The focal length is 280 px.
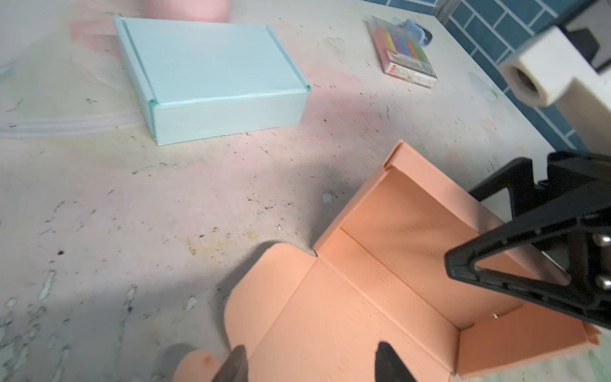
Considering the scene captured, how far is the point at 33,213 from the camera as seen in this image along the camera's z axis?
0.188 m

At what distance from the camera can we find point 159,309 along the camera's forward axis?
0.601 ft

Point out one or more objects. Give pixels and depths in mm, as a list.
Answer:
- closed light blue box [215,79]: 251 mm

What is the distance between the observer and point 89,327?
0.166 m

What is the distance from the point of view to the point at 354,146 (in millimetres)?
335

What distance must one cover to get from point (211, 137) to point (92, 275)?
140mm

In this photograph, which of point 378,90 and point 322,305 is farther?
point 378,90

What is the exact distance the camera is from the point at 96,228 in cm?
19.6

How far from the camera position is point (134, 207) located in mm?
212

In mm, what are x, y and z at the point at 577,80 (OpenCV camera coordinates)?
(141, -53, 142)

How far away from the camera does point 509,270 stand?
0.170m

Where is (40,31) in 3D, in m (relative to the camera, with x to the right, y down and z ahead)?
(-0.250, -0.141, 0.269)

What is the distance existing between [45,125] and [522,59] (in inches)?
13.05

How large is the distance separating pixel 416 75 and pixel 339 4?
21.3 centimetres

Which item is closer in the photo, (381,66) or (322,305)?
(322,305)

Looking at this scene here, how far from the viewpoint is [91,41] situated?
0.283 m

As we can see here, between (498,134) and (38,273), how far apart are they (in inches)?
24.44
